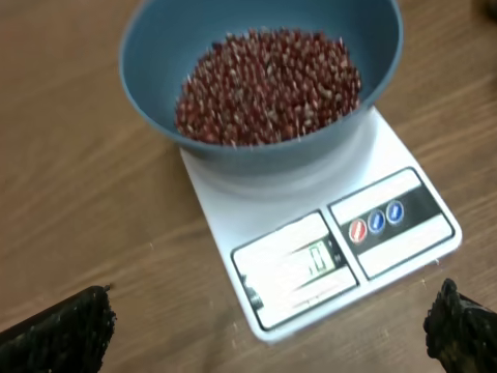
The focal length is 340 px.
hand lateral shift for the white scale seen at 329,227 (inches; positive means right) ... 1.4
side offset the round blue bowl seen at 175,27 (inches; use signs: + is right) ... -2.8
the white scale seen at 329,227 depth (from camera) (inches) ... 8.9
